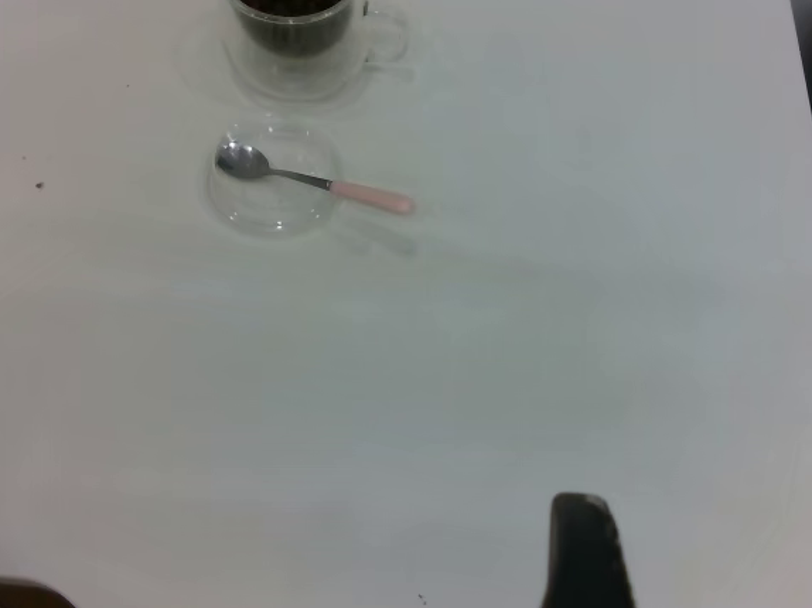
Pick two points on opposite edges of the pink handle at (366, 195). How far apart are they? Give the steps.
Physical size ~ 5.6 cm
Endpoints: (330, 186), (413, 207)
Apparent size = sqrt((413 - 330)**2 + (207 - 186)**2) = 86 px
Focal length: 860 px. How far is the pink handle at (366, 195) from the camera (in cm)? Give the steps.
Distance from the camera = focal length * physical size / apparent size = 860 * 5.6 / 86 = 56.0 cm
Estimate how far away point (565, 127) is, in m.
0.592
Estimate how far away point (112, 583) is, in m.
0.437
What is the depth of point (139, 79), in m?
0.590
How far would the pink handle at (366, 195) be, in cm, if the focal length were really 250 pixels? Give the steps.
Distance from the camera = focal length * physical size / apparent size = 250 * 5.6 / 86 = 16.3 cm
